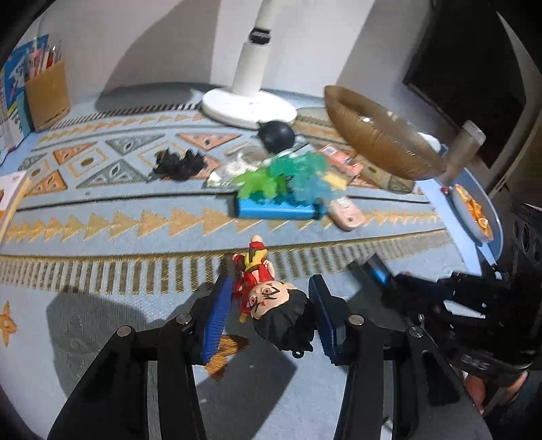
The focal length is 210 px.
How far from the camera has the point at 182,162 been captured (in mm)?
171

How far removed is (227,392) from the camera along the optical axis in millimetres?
92

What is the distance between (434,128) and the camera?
49.3 cm

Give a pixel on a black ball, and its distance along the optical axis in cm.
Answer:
(278, 135), 18.2 cm

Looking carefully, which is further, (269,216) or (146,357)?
(269,216)

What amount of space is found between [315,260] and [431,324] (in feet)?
0.353

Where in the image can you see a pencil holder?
(47,91)

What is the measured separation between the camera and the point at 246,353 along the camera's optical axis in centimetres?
11.1

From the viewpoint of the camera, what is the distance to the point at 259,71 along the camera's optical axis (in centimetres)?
27.3

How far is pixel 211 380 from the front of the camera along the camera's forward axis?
0.310ft

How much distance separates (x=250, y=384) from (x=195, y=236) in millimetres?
111

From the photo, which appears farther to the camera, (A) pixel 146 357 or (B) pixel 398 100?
(B) pixel 398 100

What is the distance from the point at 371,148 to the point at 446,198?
31.6 centimetres

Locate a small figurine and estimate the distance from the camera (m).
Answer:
[267,298], 0.100 m

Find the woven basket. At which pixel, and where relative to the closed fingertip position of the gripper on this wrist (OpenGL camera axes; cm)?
(379, 135), offset (14.1, 15.0, -9.0)

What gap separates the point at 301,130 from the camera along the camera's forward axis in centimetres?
30.9

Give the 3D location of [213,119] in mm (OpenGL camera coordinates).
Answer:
(-80, 154, -266)

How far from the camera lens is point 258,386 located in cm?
9.9

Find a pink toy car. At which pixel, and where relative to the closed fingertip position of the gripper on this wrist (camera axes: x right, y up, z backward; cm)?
(345, 213), offset (7.6, 4.7, -6.6)

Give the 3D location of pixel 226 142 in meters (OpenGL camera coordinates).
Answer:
(-0.051, 0.101, -0.235)

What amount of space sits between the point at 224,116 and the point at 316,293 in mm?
253

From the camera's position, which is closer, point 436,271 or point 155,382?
point 155,382
